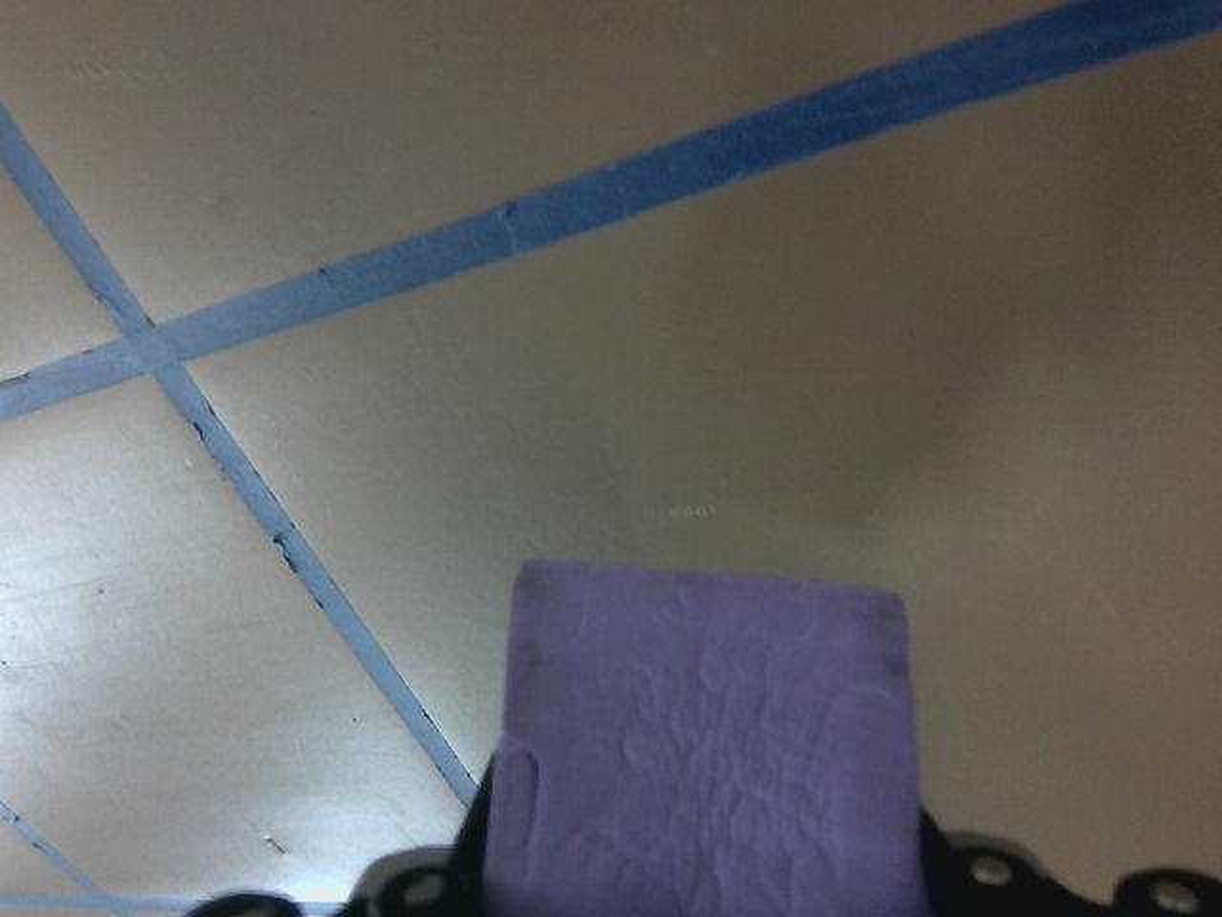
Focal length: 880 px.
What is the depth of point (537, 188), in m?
0.158
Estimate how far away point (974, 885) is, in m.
0.114
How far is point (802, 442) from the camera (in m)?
0.177
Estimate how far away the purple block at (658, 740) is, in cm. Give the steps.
Actual span ≈ 5.7 cm
Edges: (503, 740), (913, 740)
Span in the image = 913 - 503 = 410 px
Distance = focal length * actual span / span in the image = 880 * 5.7 / 410 = 12.2 cm
